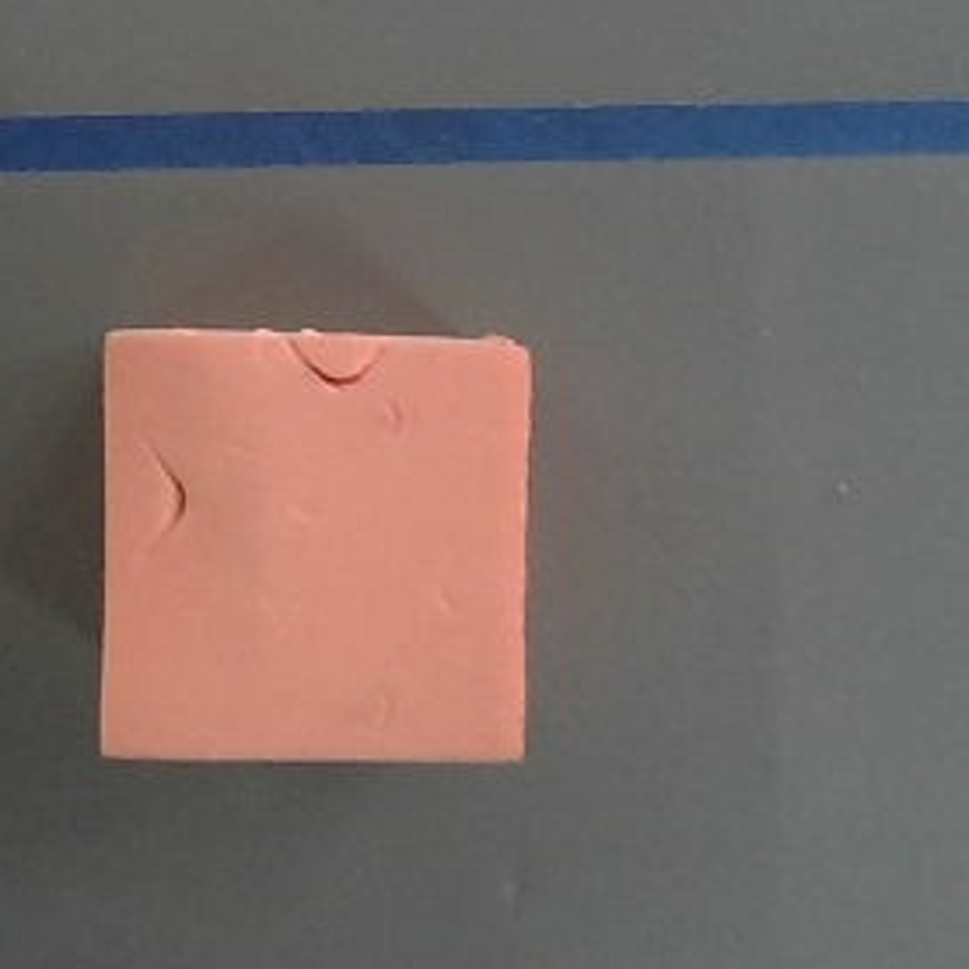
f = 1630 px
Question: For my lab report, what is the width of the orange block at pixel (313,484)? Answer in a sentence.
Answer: The estimated width of the orange block at pixel (313,484) is 2.3 in.

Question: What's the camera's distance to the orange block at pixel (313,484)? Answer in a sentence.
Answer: From the lens, the orange block at pixel (313,484) is about 9.0 in away.

